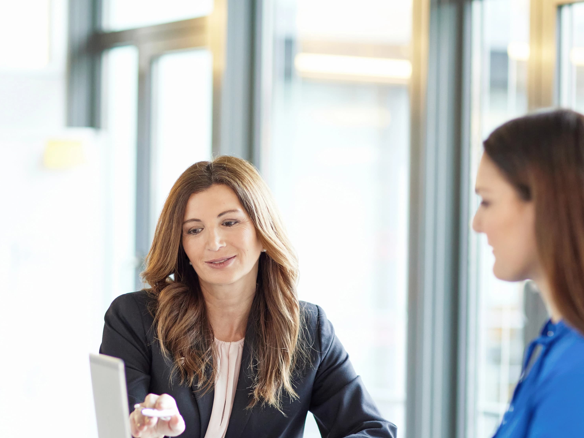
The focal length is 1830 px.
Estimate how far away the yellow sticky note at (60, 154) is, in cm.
755.5
